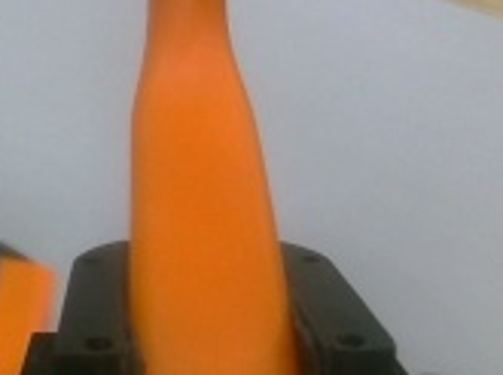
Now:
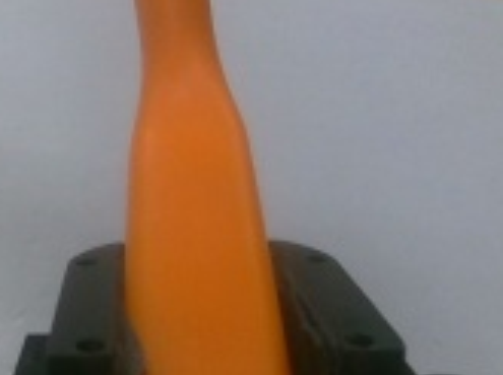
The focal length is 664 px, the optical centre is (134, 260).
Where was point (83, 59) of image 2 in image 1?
out of view
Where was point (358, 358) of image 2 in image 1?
on the gripper
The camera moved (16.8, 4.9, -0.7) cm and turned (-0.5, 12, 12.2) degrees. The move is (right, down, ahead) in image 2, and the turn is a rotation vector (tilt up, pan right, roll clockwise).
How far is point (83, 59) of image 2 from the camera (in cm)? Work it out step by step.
Match in image 1: out of view, so can't triangulate
Depth by eye ≈ 24.3 cm
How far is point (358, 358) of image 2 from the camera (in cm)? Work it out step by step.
Match in image 1: it moves with the camera, so can't triangulate
Depth by eye ≈ 7.7 cm
